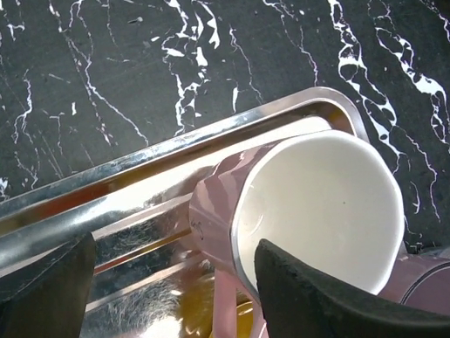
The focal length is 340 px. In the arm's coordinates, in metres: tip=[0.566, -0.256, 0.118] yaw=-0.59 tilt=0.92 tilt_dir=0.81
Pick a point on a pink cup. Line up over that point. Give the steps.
Pink cup: at (317, 194)
Spot straight below the gripper: (144, 232)
Gap right in the picture ≈ 0.076 m
Gap up in the picture ≈ 0.023 m
Picture right, in the arm's axes = (cos(yaw), sin(yaw)) = (cos(-0.59), sin(-0.59)) = (0.831, -0.556)
Picture up, in the arm's axes = (-sin(yaw), cos(yaw)) = (0.556, 0.831)
Move = gap right × picture right + gap up × picture up = 0.076 × (0.831, -0.556) + 0.023 × (0.556, 0.831) = (0.076, -0.023) m
Target = tip + move = (0.566, -0.256) + (0.076, -0.023) = (0.642, -0.279) m
Length of the move = √(0.076² + (-0.023)²) = 0.079 m
Lined up before moving (within 0.02 m)? 0.079 ≥ 0.02, so no
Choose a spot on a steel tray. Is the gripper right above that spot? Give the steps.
Steel tray: at (149, 312)
Spot straight below the gripper: (144, 232)
Gap right in the picture ≈ 0.004 m
Gap up in the picture ≈ -0.056 m
Picture right, in the arm's axes = (cos(yaw), sin(yaw)) = (cos(-0.59), sin(-0.59)) = (0.831, -0.556)
Picture up, in the arm's axes = (-sin(yaw), cos(yaw)) = (0.556, 0.831)
Move = gap right × picture right + gap up × picture up = 0.004 × (0.831, -0.556) + (-0.056) × (0.556, 0.831) = (-0.028, -0.049) m
Target = tip + move = (0.566, -0.256) + (-0.028, -0.049) = (0.538, -0.305) m
Length of the move = √((-0.028)² + (-0.049)²) = 0.056 m
Lined up (within 0.02 m)? 0.056 ≥ 0.02, so no
